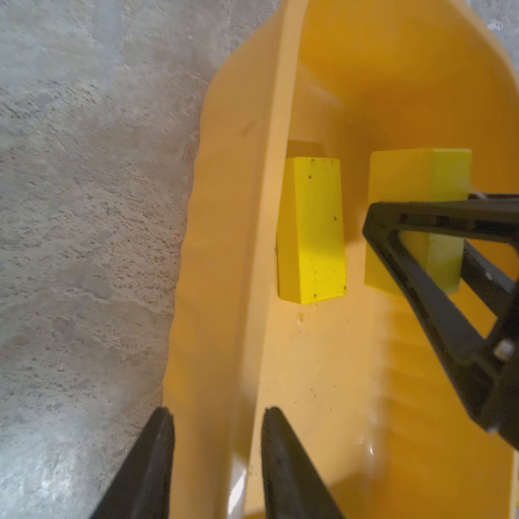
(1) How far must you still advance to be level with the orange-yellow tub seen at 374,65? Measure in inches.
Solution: 4.6
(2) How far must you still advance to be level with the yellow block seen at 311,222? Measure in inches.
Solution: 2.9
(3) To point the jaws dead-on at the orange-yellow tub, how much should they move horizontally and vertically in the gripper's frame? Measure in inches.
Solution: right by 2.9, up by 2.9
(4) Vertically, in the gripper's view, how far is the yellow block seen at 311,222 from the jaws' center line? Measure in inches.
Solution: up by 0.7
